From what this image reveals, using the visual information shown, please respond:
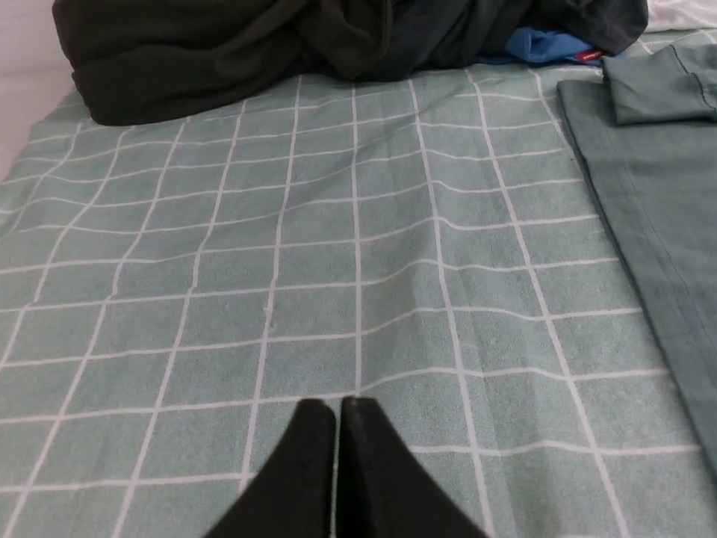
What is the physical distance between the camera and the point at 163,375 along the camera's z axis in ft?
1.065

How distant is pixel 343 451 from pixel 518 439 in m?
0.183

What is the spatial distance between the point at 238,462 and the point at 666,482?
164 mm

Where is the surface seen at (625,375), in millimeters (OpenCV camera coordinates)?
(113, 45, 292)

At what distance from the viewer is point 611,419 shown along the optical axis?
0.903 ft

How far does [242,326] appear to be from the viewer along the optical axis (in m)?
0.346

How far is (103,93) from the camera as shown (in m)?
0.569

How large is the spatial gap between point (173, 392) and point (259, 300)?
0.234 ft

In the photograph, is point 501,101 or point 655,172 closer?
point 655,172

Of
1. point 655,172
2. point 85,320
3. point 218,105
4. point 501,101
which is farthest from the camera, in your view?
point 218,105

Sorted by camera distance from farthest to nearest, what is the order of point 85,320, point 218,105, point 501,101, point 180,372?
point 218,105 → point 501,101 → point 85,320 → point 180,372

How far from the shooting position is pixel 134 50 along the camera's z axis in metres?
0.553

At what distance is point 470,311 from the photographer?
32.8cm

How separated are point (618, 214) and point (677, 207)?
0.031 m

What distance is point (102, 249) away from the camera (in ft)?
1.376

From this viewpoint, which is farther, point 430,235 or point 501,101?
point 501,101

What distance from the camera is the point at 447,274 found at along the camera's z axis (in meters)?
0.351

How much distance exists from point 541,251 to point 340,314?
11.3 centimetres

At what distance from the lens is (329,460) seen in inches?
3.67

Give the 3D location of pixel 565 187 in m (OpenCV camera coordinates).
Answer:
(0.124, -0.048, 0.413)

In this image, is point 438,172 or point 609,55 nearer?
point 438,172

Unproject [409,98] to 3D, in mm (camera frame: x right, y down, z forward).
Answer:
(40, -136, 541)

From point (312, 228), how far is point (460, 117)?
158 millimetres
